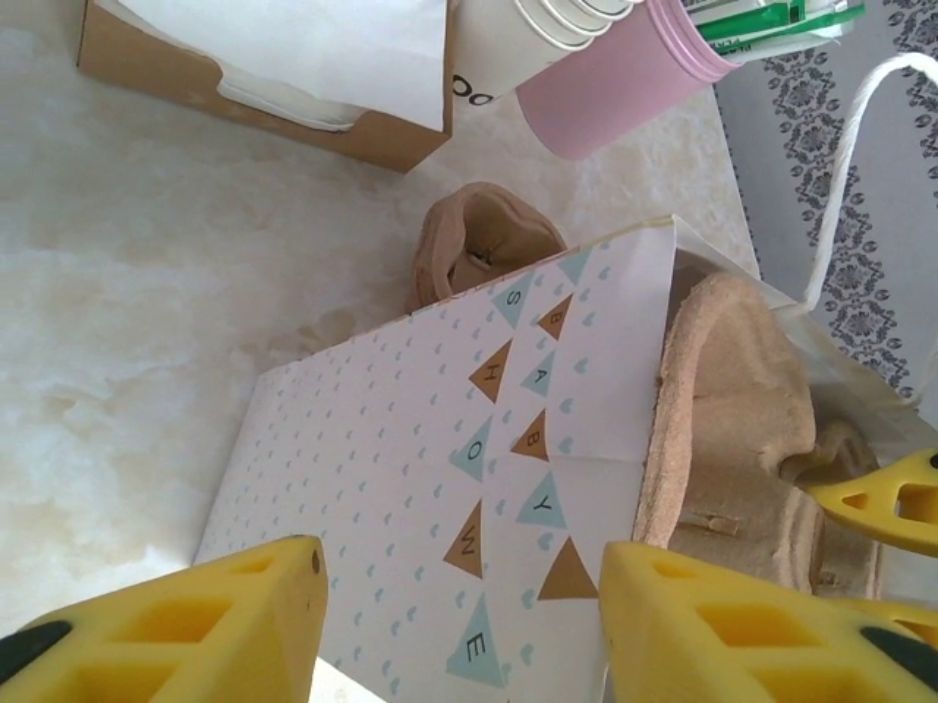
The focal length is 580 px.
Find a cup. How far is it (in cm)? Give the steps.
Location: (639, 69)
Opposite edges: (538, 135), (695, 30)
Span in pixels = sqrt((695 - 538)^2 + (135 - 30)^2) = 189 px
Physical span ≈ 15.1 cm
Distance = focal length * physical span / span in pixels = 580 * 15.1 / 189 = 46.3 cm
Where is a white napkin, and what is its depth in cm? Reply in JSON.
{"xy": [370, 54], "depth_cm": 35.8}
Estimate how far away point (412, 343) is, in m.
0.186
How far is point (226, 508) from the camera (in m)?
0.273
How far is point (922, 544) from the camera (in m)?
0.156
